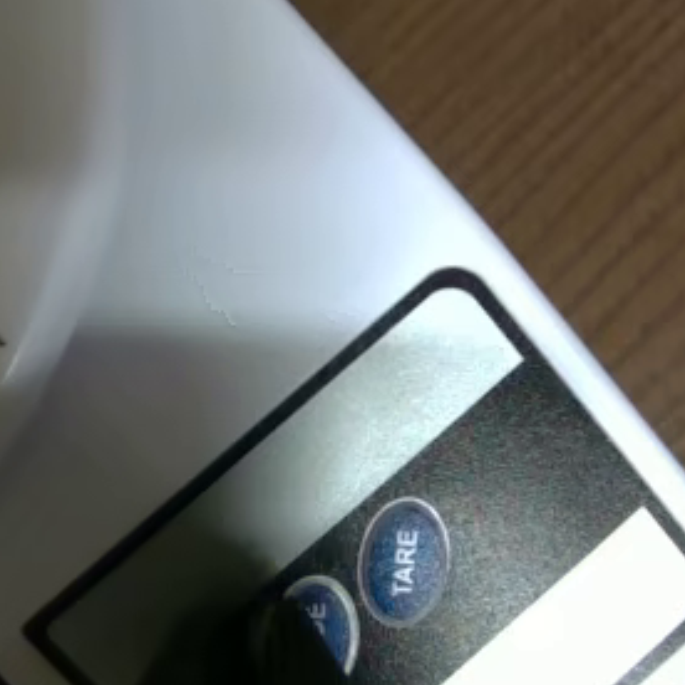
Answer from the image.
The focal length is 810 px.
What does the blue MODE button at x=403, y=562 measure across, in inches? Answer: 0.4 inches.
What size is the blue MODE button at x=403, y=562 along its longest edge, in inches? Answer: 0.6 inches.
